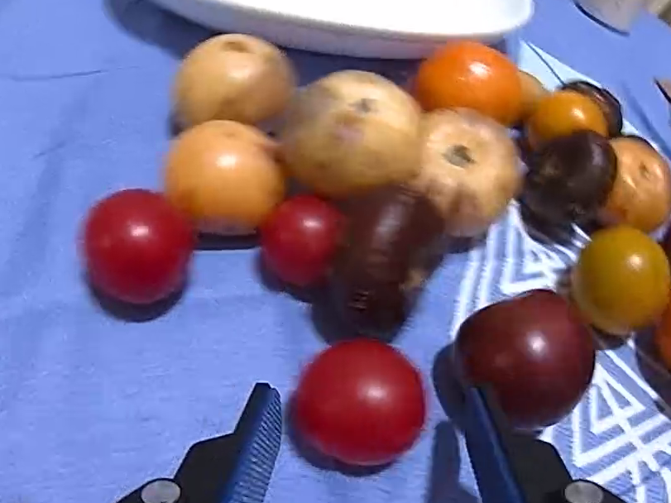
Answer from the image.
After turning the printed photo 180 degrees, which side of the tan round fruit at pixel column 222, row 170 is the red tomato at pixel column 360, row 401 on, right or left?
left
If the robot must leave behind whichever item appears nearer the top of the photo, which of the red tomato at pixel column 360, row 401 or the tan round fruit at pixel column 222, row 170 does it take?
the red tomato
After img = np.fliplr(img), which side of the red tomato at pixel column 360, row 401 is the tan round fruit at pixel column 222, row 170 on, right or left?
right
